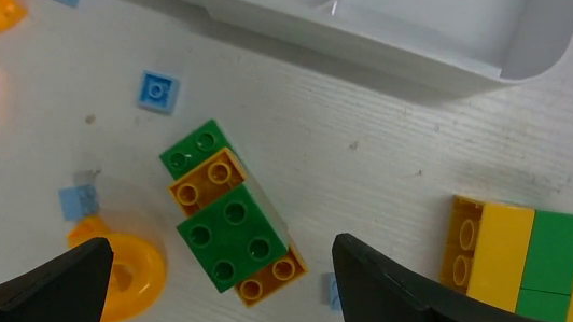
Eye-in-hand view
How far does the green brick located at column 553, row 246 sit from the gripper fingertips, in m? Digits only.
0.129

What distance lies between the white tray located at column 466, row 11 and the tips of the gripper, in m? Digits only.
0.149

